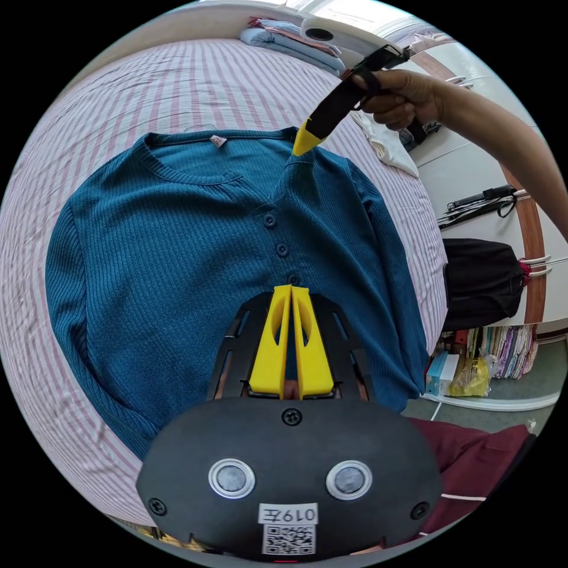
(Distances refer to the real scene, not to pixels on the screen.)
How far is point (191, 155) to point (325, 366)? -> They're about 32.2 centimetres apart.
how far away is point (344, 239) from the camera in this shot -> Its depth is about 30.6 centimetres.
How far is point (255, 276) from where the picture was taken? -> Looks like 21.8 centimetres.
